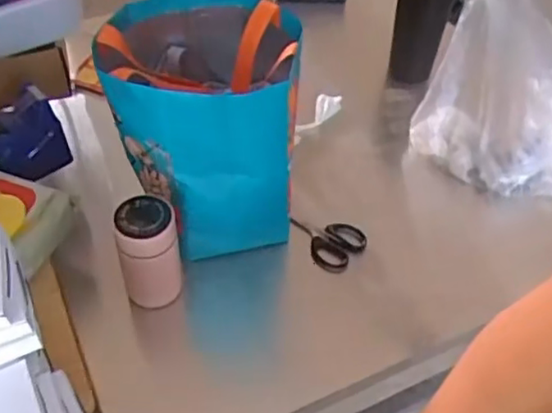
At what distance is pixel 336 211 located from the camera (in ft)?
2.740

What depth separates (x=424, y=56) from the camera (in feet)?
3.444

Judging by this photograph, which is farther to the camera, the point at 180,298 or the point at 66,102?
the point at 66,102

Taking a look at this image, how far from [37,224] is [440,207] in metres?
0.517

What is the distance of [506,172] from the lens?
85.2cm

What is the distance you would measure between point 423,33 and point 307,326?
0.508 m

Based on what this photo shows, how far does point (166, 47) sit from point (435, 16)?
44.2cm

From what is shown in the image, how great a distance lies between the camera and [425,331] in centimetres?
79.5

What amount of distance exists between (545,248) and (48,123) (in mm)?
630

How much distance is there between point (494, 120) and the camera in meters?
0.849

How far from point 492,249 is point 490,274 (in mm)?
34

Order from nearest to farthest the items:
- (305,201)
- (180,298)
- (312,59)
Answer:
(180,298)
(305,201)
(312,59)

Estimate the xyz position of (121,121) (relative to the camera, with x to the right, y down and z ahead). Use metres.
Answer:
(-0.165, -0.091, 0.674)

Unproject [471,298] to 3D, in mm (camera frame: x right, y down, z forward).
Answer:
(238, 112, 798)

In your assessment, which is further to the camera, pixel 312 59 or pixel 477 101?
pixel 312 59

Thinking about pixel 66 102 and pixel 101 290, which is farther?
pixel 66 102

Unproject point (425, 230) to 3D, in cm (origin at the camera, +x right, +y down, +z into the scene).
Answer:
(19.3, 3.1, 84.1)

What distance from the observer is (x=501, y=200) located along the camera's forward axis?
0.865 metres

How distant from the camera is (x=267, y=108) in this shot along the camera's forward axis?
617 millimetres

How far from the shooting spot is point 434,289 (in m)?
0.798

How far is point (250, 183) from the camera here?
2.227 ft

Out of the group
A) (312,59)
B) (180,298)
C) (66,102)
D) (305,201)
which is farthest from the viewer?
(312,59)

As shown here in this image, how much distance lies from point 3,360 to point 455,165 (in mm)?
625
